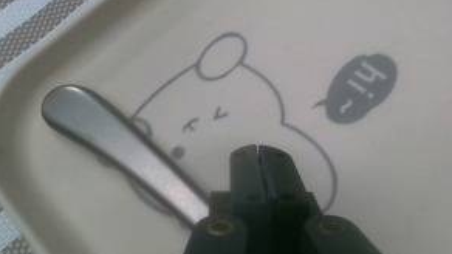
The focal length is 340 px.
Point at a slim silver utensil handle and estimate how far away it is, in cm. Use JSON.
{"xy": [79, 113], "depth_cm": 11.8}
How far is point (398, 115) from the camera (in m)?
0.118
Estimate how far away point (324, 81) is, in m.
0.121
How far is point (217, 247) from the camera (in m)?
0.064
